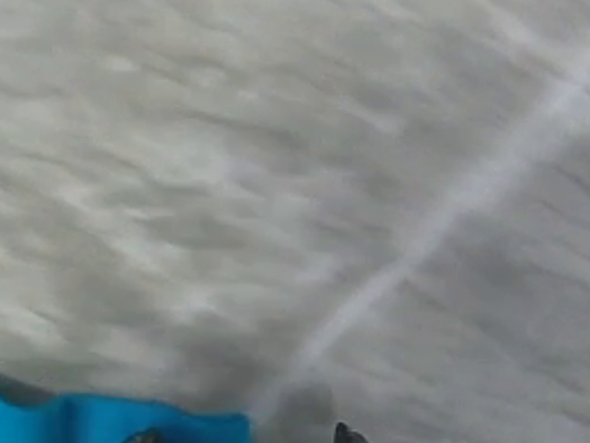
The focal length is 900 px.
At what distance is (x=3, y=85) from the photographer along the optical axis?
13.6 cm

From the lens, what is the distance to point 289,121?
5.68 inches

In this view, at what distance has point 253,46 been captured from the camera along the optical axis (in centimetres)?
14.2

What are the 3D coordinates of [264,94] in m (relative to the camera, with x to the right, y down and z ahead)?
(-0.005, -0.019, 0.143)

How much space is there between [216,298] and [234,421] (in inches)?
0.85

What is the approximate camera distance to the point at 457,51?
0.147 meters

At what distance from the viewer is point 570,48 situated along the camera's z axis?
0.151m

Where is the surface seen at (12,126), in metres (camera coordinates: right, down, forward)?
(-0.043, -0.014, 0.137)

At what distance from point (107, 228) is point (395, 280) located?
0.048m

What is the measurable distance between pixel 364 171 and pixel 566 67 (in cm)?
3.7

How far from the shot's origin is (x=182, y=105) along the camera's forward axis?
141mm

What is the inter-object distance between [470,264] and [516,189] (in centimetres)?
1.5

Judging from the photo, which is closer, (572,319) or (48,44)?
(48,44)

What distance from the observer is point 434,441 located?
0.517 feet

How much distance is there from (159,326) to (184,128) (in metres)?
0.032

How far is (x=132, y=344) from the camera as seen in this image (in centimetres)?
14.5

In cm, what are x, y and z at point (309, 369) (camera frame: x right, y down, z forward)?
(0.2, 2.5, 15.1)

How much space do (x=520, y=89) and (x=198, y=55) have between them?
0.053 meters

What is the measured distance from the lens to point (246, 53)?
0.142 metres
